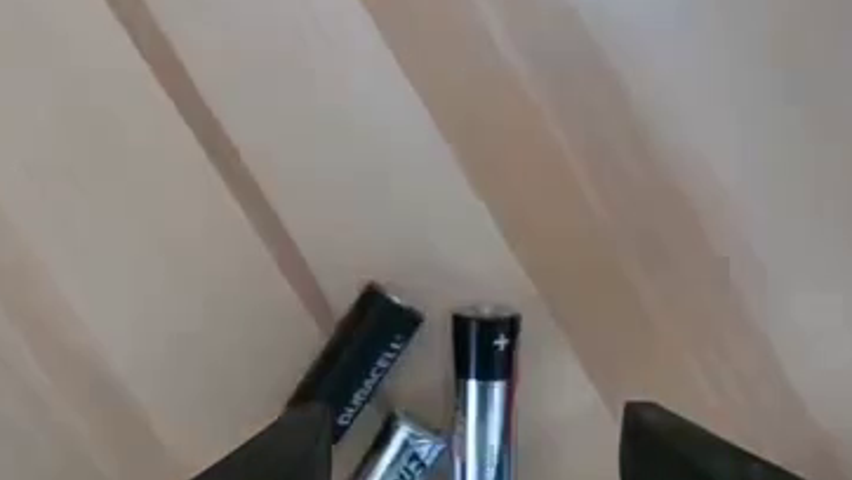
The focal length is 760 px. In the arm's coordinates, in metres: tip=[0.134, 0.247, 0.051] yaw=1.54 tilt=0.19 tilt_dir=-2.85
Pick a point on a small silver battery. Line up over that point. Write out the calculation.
Small silver battery: pixel (488, 325)
Going straight down, the gripper lands at: (469, 359)
Error right in the image ≈ 0.004 m
Error up in the image ≈ 0.007 m
Image right, in the arm's axes = (cos(yaw), sin(yaw)) = (cos(1.54), sin(1.54)) = (0.031, 1.000)
Image up, in the arm's axes = (-sin(yaw), cos(yaw)) = (-1.000, 0.031)
Move = error right × image right + error up × image up = 0.004 × (0.031, 1.000) + 0.007 × (-1.000, 0.031) = (-0.007, 0.004) m
Target = tip + move = (0.134, 0.247) + (-0.007, 0.004) = (0.127, 0.251) m
Distance to move = √((-0.007)² + 0.004²) = 0.008 m
Lined up already (within 0.02 m)? 0.008 < 0.02, so yes
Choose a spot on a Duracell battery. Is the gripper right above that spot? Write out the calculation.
Duracell battery: pixel (377, 325)
Going straight down, the gripper lands at: (469, 359)
Error right in the image ≈ -0.018 m
Error up in the image ≈ 0.006 m
Image right, in the arm's axes = (cos(yaw), sin(yaw)) = (cos(1.54), sin(1.54)) = (0.031, 1.000)
Image up, in the arm's axes = (-sin(yaw), cos(yaw)) = (-1.000, 0.031)
Move = error right × image right + error up × image up = -0.018 × (0.031, 1.000) + 0.006 × (-1.000, 0.031) = (-0.007, -0.018) m
Target = tip + move = (0.134, 0.247) + (-0.007, -0.018) = (0.127, 0.229) m
Distance to move = √((-0.007)² + (-0.018)²) = 0.019 m
Lined up (within 0.02 m)? 0.019 < 0.02, so yes
